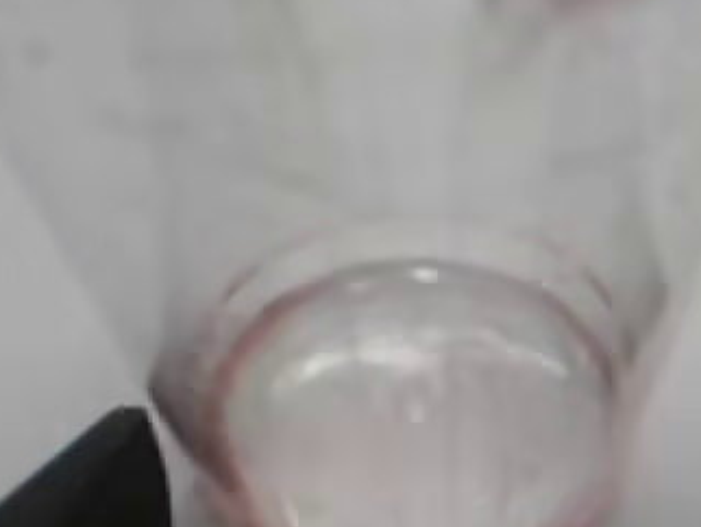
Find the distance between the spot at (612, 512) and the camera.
4.8 inches
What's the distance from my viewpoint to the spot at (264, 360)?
5.7 inches
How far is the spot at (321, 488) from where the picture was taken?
5.1 inches
